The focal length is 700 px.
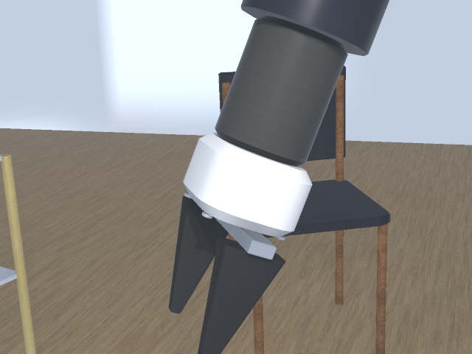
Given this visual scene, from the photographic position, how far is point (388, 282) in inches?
105.78

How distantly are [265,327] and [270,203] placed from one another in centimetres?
212.5

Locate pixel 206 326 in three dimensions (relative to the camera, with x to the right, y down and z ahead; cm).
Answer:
(-1.3, 6.5, 30.5)

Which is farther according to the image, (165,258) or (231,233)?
(165,258)

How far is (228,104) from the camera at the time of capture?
31.7 cm

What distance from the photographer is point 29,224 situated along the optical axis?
3503 millimetres

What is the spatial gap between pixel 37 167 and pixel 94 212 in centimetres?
116.2

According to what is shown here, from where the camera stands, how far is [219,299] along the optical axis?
0.987 ft

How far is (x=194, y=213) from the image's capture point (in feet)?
1.173

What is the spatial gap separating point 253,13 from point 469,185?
376.4cm

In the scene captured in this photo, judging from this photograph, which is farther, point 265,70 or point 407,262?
point 407,262

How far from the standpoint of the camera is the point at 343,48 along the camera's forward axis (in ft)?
1.027

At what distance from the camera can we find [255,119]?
1.006ft

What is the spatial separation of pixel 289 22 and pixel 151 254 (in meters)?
2.802

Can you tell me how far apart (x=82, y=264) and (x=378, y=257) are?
1.406 m

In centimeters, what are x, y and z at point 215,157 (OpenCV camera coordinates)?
(-0.9, -0.9, 30.7)

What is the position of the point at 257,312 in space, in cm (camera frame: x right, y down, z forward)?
(6.1, 39.2, 203.3)

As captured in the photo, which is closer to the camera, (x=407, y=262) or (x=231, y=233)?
(x=231, y=233)

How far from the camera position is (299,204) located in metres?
0.313

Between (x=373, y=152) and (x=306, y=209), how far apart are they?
2667mm

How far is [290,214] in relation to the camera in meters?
0.311
